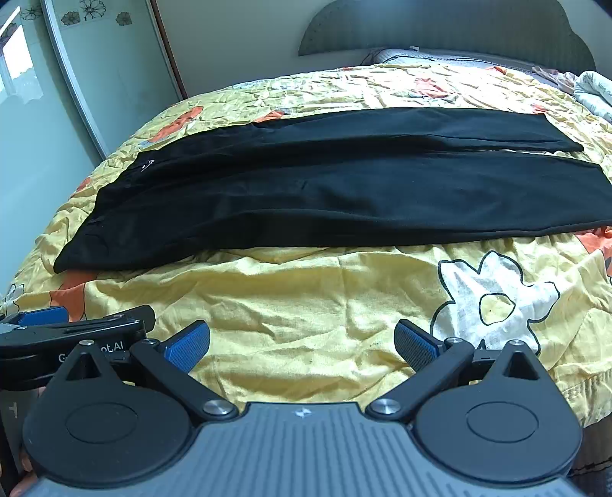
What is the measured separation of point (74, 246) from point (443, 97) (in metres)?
0.680

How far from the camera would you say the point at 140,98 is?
3.540ft

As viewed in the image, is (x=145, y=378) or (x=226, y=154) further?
(x=226, y=154)

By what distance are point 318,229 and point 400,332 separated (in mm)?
126

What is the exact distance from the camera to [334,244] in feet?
0.755

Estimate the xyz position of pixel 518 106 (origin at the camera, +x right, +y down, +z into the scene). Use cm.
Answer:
(44.5, -31.4, 40.5)

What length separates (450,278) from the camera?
183 mm

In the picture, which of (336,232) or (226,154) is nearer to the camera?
(336,232)

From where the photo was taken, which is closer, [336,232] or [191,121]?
[336,232]

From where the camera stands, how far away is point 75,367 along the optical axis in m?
0.061

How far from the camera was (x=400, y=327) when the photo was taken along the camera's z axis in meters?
0.129

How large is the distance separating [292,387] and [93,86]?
131.3 centimetres

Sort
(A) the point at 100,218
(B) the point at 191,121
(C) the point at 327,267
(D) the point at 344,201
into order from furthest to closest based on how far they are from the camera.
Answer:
(B) the point at 191,121
(A) the point at 100,218
(D) the point at 344,201
(C) the point at 327,267

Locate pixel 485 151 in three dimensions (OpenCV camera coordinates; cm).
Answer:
(23.6, -13.8, 30.0)

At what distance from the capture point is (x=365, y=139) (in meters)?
0.330

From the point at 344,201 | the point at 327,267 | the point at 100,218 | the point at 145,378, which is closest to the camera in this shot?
the point at 145,378

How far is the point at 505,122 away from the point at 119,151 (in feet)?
2.692

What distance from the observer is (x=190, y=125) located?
54.3 centimetres

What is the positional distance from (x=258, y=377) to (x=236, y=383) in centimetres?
1.6

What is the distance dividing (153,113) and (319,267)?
58.01 inches

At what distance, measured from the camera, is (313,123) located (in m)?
0.403

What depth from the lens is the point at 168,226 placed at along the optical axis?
0.954 ft

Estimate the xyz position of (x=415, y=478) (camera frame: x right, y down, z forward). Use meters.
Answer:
(0.019, 0.038, 0.035)
